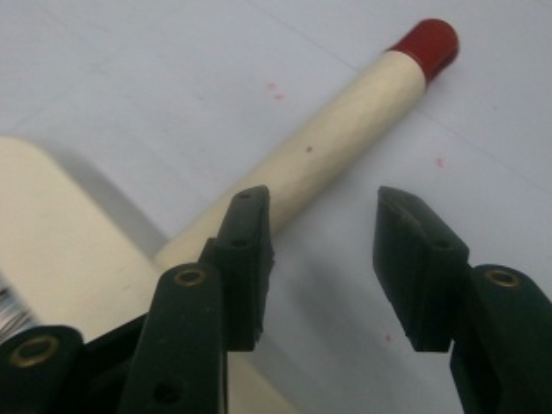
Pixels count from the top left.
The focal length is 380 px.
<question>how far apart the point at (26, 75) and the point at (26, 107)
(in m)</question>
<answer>about 0.016m</answer>
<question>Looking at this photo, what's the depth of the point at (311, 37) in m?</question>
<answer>about 0.171m</answer>
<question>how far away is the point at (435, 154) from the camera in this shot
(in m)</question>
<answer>about 0.151m</answer>
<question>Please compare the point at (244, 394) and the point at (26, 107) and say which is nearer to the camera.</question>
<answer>the point at (244, 394)</answer>
